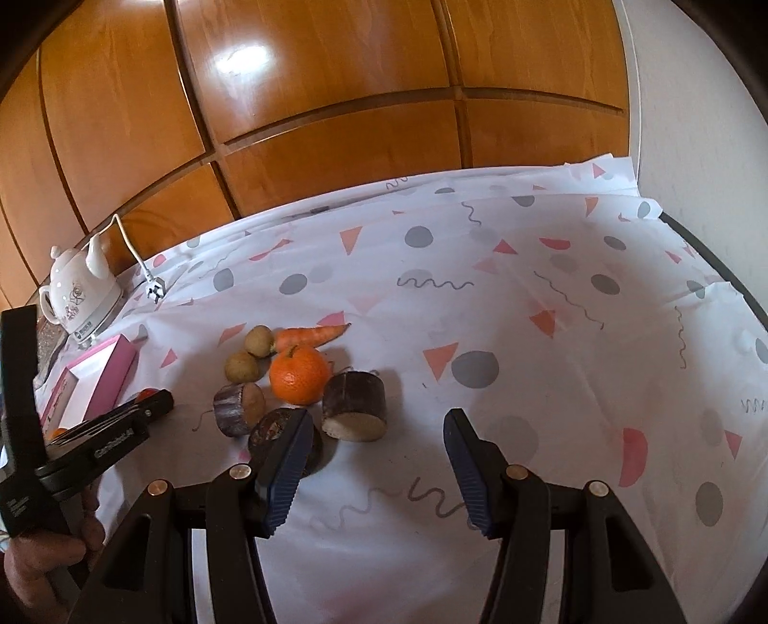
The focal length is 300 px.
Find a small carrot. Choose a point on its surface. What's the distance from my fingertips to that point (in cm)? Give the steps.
Where the fingertips would meet: at (379, 416), depth ≈ 12.9 cm
Small carrot: at (305, 336), depth ≈ 21.5 cm
Ahead = object depth - fingertip depth = 21.5 - 12.9 = 8.6 cm
Right of the fingertips ≈ -5.4 cm
Down from the fingertips ≈ -3.5 cm
Total distance = √(ahead² + right² + down²) = √(8.6² + (-5.4)² + (-3.5)²) = 10.7 cm
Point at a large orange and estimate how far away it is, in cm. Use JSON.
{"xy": [300, 373], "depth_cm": 17.0}
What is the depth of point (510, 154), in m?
0.378
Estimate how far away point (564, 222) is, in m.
0.278
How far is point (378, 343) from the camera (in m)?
0.212
